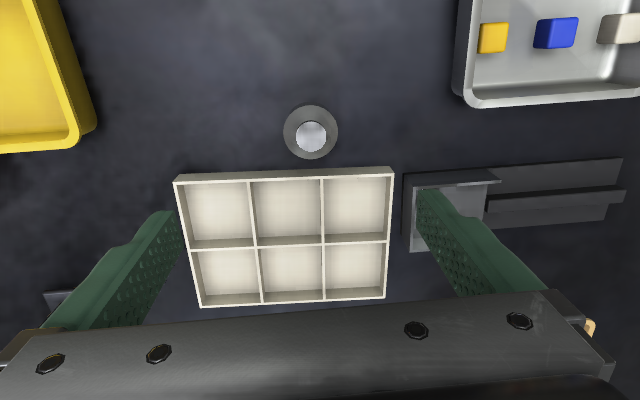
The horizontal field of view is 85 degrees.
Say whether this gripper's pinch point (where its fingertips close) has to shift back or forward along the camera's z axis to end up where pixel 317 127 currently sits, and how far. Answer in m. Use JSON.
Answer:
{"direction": "forward", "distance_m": 0.150}

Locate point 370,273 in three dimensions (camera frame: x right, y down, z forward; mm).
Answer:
(62, 90, 424)

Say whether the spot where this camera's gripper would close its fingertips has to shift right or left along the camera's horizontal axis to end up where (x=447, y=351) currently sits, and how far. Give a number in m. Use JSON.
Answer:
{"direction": "right", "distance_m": 0.033}

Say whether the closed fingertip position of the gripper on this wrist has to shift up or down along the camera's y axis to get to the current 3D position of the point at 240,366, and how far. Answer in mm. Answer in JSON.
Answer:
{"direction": "down", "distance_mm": 22}

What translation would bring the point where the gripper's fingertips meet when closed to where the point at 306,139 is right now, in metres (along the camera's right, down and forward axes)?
(-0.002, -0.064, 0.155)

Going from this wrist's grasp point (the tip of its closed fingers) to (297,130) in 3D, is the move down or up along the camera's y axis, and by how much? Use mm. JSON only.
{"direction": "up", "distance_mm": 71}

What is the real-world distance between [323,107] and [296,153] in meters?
0.05

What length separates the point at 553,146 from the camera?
0.37 meters

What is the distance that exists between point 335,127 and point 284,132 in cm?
4.8

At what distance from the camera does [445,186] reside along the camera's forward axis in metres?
0.34

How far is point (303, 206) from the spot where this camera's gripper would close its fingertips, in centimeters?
21.8

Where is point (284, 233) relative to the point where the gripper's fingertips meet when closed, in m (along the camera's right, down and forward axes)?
(-0.030, 0.029, 0.231)

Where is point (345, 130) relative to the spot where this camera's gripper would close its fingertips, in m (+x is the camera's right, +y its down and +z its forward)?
(0.036, -0.079, 0.187)

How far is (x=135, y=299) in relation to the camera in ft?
0.39

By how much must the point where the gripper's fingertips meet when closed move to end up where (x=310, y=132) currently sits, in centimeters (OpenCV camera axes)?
(0.1, -7.0, 15.2)

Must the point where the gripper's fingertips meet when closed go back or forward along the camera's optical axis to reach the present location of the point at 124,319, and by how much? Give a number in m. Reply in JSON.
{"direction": "back", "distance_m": 0.053}

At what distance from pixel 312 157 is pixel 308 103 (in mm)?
51

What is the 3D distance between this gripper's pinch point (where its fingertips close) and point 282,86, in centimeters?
20.5

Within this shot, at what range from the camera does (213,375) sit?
0.06 metres

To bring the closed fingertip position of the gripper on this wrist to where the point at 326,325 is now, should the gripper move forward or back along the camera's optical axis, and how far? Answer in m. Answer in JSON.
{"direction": "back", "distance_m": 0.092}
